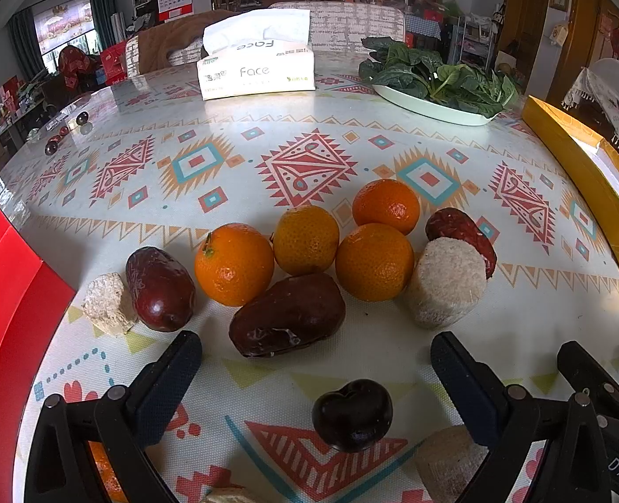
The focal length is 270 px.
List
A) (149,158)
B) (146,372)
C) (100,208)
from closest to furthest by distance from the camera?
(146,372) → (100,208) → (149,158)

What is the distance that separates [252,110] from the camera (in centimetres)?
25.2

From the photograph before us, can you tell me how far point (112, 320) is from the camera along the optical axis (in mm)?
102

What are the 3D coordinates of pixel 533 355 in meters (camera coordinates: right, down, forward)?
(0.117, 0.055, 0.098)

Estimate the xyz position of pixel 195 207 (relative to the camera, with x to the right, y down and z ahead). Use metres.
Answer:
(-0.075, -0.028, 0.165)

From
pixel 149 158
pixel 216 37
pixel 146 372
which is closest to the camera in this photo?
pixel 146 372

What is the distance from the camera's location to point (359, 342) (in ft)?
0.37

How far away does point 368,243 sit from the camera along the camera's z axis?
108 mm

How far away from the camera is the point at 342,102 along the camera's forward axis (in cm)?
26.1

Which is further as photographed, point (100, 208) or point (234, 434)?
point (100, 208)

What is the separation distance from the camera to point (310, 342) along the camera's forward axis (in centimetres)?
9.7

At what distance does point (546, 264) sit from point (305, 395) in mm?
172

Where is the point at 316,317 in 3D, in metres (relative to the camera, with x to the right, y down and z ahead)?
(0.002, 0.023, 0.094)

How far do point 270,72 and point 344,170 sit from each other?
17.5cm

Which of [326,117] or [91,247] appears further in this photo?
[326,117]

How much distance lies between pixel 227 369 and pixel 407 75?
301mm

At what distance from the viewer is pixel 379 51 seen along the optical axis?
280 mm

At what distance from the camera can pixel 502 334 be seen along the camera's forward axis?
10.8cm

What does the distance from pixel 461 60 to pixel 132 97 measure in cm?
376.5

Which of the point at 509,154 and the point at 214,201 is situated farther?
the point at 509,154

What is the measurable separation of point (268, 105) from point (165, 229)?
0.18m

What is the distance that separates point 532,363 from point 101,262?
10.32 inches

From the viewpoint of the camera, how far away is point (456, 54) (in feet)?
7.93
